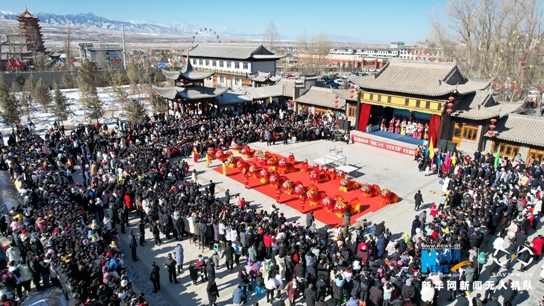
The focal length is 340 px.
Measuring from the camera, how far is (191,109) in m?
29.7

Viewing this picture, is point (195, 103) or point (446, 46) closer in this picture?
point (195, 103)

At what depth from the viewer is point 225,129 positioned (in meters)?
25.5

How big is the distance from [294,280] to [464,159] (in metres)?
15.6

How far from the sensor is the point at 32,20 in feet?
229

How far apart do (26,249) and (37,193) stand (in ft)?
14.2

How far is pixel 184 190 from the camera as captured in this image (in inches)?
598

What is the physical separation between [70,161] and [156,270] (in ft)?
42.0

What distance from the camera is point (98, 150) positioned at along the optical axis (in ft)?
67.0

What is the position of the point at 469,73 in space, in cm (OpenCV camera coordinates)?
(2114, -849, 3594)

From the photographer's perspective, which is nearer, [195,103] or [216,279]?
[216,279]

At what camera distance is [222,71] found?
5097 centimetres

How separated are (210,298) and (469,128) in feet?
68.7

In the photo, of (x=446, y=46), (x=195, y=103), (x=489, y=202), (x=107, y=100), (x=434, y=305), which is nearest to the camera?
(x=434, y=305)

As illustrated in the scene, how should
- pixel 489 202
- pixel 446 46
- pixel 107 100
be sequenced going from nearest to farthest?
pixel 489 202 < pixel 446 46 < pixel 107 100

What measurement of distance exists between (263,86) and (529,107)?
30.0 metres

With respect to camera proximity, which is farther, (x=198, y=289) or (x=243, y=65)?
(x=243, y=65)

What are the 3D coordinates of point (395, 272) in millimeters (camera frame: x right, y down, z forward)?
(3438, 3337, 9406)

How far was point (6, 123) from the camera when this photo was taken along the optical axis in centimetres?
2933

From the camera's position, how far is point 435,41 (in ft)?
128

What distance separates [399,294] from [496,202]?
23.2 ft

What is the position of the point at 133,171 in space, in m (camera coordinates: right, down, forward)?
(-7.01, 0.93, 17.02)

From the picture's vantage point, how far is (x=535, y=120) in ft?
68.2
